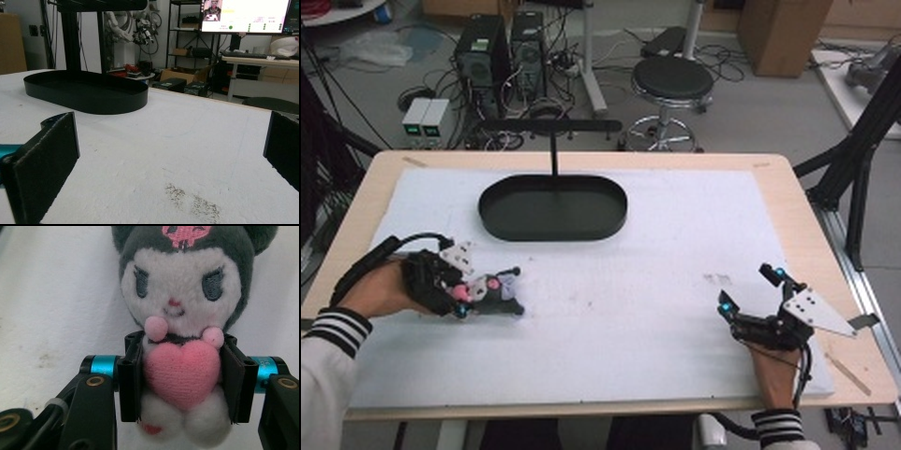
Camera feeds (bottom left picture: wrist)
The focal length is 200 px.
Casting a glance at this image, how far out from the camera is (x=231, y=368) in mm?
75

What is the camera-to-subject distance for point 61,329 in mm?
140

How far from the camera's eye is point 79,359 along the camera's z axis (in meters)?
0.138

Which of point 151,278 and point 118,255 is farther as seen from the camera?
point 118,255

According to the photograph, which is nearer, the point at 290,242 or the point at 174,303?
the point at 174,303

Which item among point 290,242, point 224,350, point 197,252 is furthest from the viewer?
point 290,242

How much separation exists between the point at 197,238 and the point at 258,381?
0.186 ft

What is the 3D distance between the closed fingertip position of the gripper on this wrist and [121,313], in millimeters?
47

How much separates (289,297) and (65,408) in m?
0.139

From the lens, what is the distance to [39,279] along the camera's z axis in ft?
0.470

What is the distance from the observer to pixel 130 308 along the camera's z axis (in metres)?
0.076

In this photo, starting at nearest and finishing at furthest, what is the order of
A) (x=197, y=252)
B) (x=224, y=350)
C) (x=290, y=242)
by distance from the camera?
(x=197, y=252) < (x=224, y=350) < (x=290, y=242)

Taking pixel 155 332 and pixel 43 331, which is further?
pixel 43 331

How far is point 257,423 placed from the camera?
11.8 cm

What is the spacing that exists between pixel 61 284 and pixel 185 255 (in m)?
0.108

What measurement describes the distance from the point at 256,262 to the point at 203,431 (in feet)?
0.369

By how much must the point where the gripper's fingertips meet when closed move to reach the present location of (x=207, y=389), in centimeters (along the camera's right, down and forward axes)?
(0.5, 1.0, -4.3)

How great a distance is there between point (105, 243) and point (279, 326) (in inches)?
5.01

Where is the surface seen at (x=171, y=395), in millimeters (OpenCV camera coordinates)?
(8, 20, 69)

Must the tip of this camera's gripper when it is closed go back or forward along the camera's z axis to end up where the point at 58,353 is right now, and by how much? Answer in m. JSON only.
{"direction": "forward", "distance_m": 0.027}

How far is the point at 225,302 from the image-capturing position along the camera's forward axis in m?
0.064

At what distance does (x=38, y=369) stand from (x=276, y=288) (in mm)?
166

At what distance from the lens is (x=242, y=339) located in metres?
0.127

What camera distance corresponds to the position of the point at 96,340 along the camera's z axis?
0.137m

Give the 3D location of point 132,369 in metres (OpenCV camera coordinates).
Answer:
(-0.006, 0.011, 0.072)

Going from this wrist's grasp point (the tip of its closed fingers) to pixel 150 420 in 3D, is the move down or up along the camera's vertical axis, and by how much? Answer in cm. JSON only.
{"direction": "down", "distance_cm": 2.2}

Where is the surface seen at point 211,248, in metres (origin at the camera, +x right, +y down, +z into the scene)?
(0.019, -0.027, 0.059)
